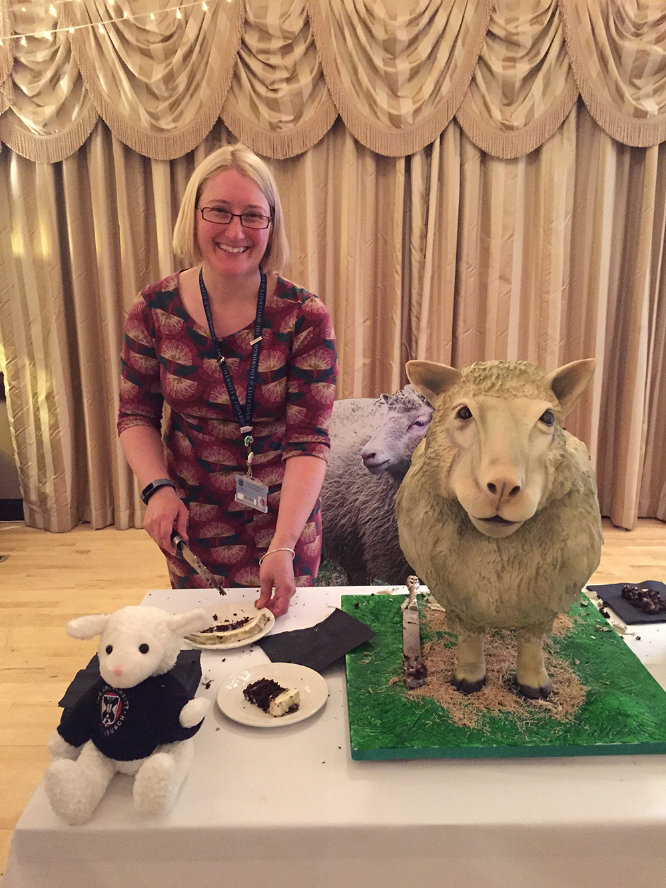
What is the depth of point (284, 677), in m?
0.959
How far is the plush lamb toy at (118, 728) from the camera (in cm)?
78.1
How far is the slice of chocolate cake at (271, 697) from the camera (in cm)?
92.9
